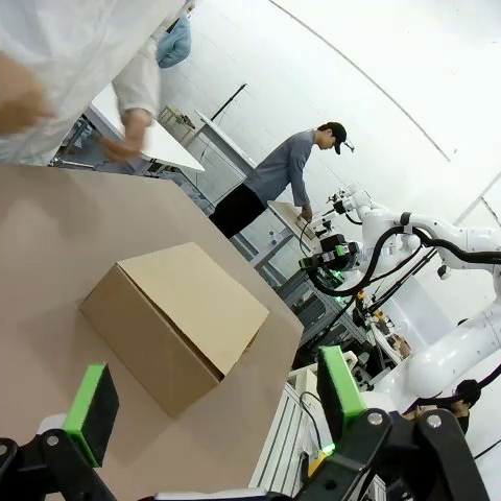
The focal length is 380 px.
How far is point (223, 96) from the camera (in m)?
4.272
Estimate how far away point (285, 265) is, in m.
4.143
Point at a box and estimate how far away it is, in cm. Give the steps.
Location: (174, 317)
Edge pixels: (117, 261), (227, 371)
Size in the image = sqrt((227 - 117)^2 + (371 - 261)^2) = 156 px
True size ≈ 17.6 cm
Distance = focal length * true size / size in the image = 380 * 17.6 / 156 = 42.9 cm
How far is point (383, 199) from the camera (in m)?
3.898
